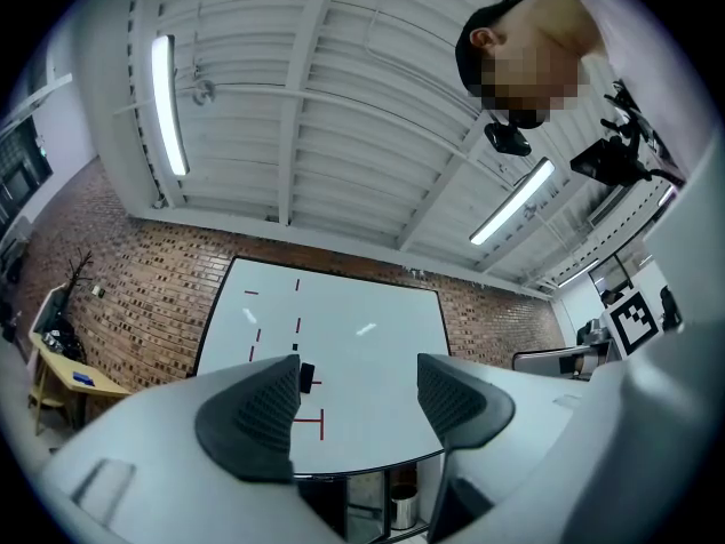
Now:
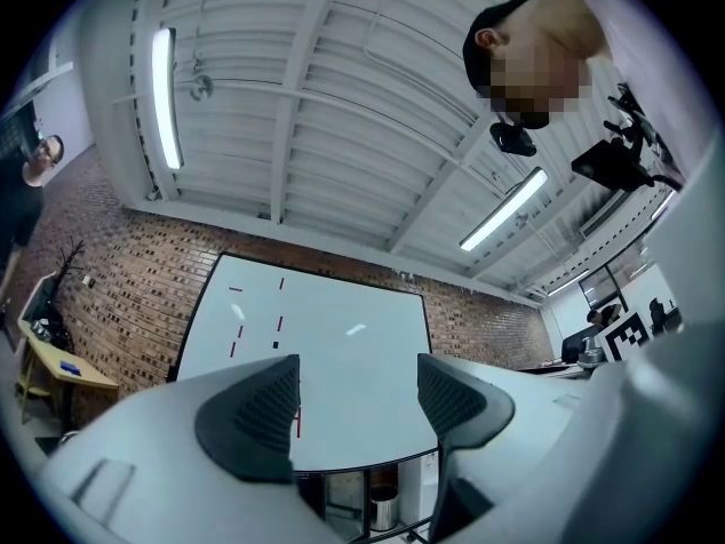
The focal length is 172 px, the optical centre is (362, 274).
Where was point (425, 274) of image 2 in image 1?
[436, 270]
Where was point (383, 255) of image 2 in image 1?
[393, 253]
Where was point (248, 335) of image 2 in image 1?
[266, 338]
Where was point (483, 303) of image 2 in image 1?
[494, 297]
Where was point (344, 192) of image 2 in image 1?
[352, 191]
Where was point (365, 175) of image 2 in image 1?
[372, 173]
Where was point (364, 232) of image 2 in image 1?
[372, 230]
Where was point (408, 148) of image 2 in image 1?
[414, 143]
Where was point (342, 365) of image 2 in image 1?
[363, 364]
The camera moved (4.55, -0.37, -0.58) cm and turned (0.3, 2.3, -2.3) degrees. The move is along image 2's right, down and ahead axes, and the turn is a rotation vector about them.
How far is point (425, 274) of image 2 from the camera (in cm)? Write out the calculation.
In image 1: (436, 270)
Lens distortion: small
With the camera's turn undone = (436, 270) rotated by (-0.3, -2.3, 2.3) degrees = (428, 274)
Disparity in x = 428 - 425 = 3 px, too small to triangulate
Estimated depth ~ 237.8 cm
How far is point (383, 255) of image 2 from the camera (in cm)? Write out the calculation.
In image 1: (393, 253)
Lens distortion: small
With the camera's turn undone = (393, 253) rotated by (-0.3, -2.3, 2.3) degrees = (387, 255)
Disparity in x = 387 - 383 = 4 px, too small to triangulate
Estimated depth ~ 225.2 cm
